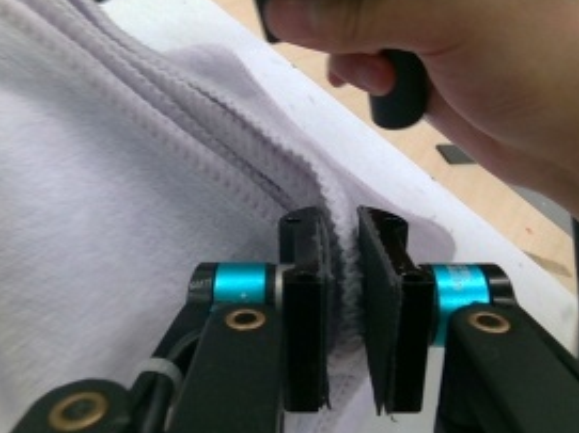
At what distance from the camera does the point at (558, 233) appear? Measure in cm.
Looks like 36.4 cm.
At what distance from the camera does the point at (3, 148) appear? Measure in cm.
Looks like 14.8 cm.
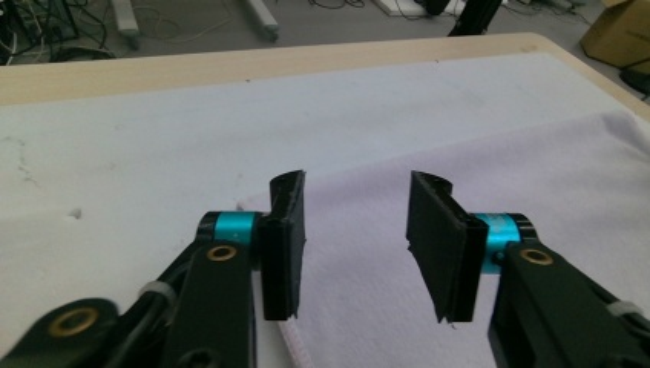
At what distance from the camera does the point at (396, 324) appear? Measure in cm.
Looks like 16.3 cm.
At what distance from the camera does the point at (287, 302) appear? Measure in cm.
Looks like 7.6 cm.
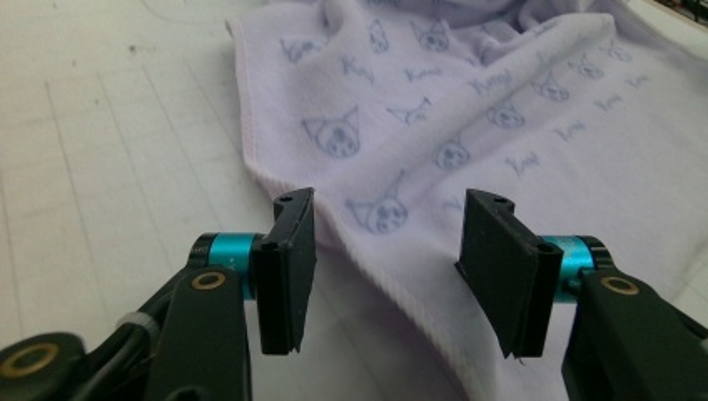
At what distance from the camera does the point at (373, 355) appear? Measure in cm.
Looks like 11.3 cm.
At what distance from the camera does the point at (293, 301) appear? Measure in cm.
Looks like 7.5 cm.
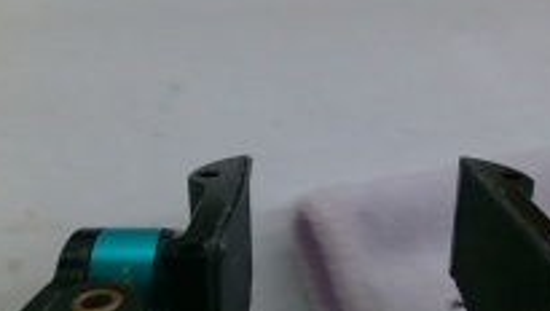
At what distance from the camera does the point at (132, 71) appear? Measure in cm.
Looks like 16.1 cm.
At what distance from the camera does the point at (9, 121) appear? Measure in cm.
Looks like 14.1 cm.
